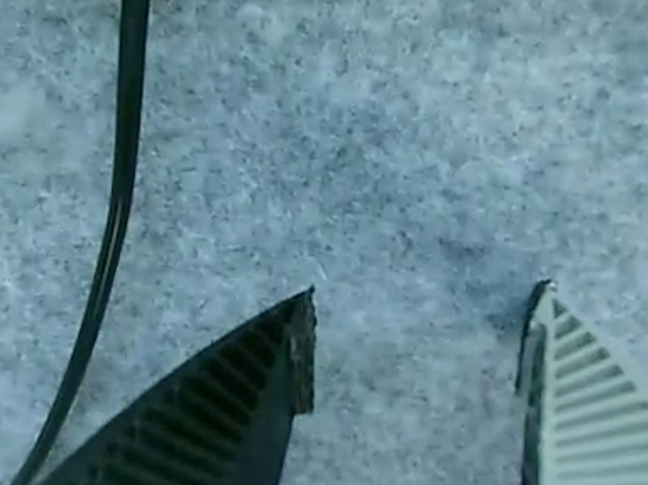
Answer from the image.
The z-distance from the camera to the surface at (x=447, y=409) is 15 centimetres.
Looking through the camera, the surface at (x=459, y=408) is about 15 centimetres away.
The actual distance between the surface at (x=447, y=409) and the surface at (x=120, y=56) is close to 9 centimetres.
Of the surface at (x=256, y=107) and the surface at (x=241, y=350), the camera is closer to the surface at (x=241, y=350).
